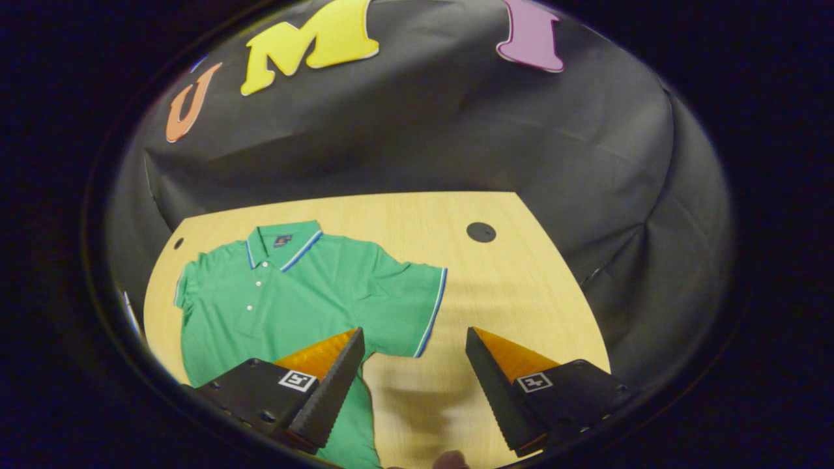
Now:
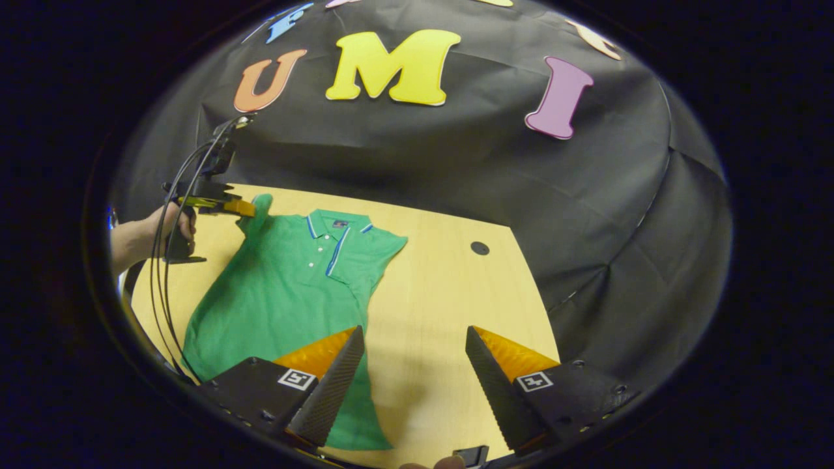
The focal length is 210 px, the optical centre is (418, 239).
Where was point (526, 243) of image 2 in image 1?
[541, 209]
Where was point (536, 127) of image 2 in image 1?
[515, 59]
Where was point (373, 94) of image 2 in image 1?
[289, 71]
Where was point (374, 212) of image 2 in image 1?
[325, 214]
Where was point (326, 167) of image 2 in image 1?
[265, 171]
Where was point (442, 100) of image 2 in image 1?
[374, 49]
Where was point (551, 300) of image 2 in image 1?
[581, 276]
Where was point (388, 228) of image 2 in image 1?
[345, 233]
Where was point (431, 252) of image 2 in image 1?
[410, 255]
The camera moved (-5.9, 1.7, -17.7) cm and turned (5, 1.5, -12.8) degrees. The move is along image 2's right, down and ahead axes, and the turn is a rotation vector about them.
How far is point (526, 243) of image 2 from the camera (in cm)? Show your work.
In image 1: (541, 209)
Lens distortion: too large to triangulate
Depth ≈ 65.5 cm
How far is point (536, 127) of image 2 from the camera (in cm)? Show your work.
In image 1: (515, 59)
Lens distortion: too large to triangulate
Depth ≈ 41.6 cm
